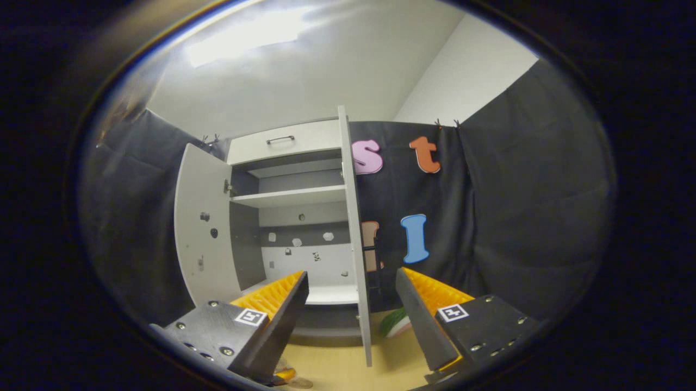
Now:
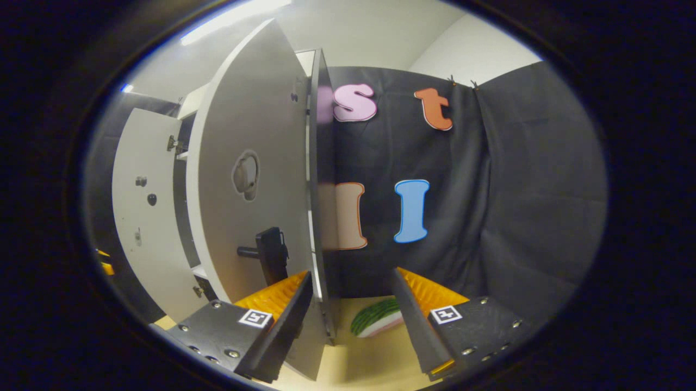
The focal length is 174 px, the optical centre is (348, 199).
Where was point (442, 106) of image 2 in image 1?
[431, 152]
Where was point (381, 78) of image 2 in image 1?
[384, 133]
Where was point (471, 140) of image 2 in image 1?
[456, 177]
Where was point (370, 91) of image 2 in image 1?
[376, 146]
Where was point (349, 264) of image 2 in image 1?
[371, 284]
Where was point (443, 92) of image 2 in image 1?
[432, 138]
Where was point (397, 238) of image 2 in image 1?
[406, 259]
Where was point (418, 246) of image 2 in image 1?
[422, 265]
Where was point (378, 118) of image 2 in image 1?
[384, 170]
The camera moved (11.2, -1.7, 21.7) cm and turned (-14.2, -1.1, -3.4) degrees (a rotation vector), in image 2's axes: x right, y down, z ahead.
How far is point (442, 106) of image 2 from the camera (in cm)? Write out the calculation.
Same point in image 1: (431, 152)
Lens distortion: too large to triangulate
Depth ~ 67.4 cm
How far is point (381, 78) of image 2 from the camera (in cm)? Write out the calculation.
Same point in image 1: (384, 133)
Lens distortion: too large to triangulate
Depth ~ 65.7 cm
